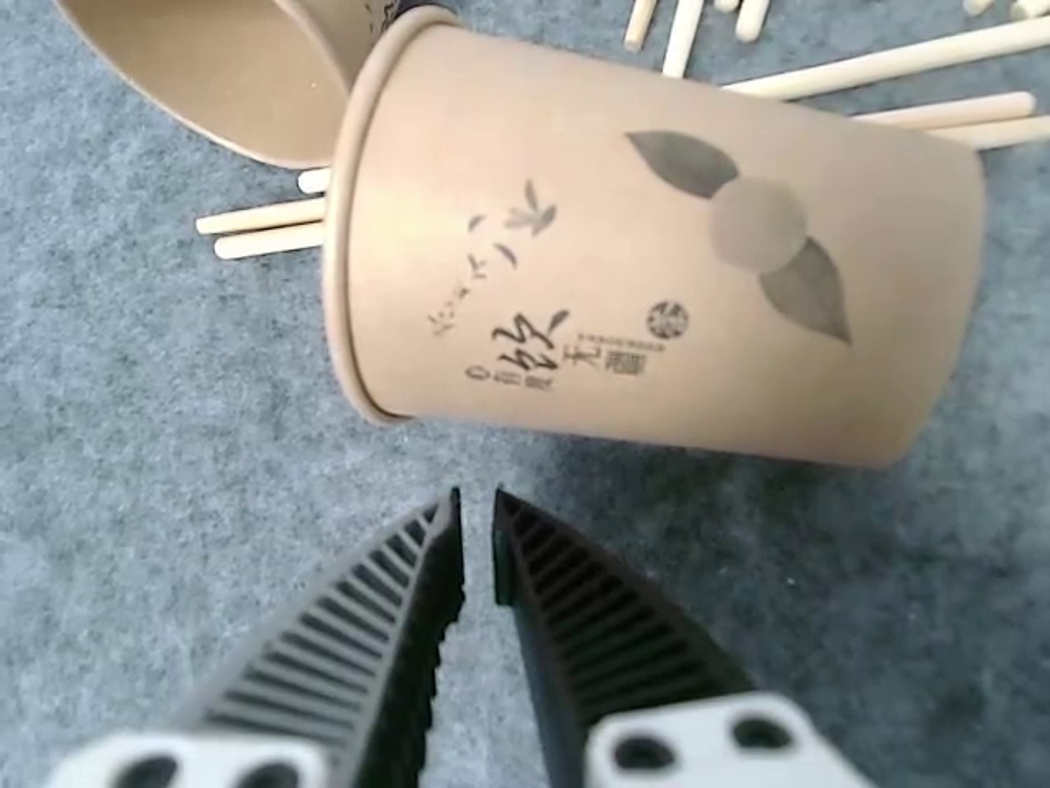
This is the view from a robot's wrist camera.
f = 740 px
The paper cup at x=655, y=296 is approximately 4.9 cm in width.
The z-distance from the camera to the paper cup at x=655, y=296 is 9.2 cm.
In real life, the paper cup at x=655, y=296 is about 8.0 cm long.
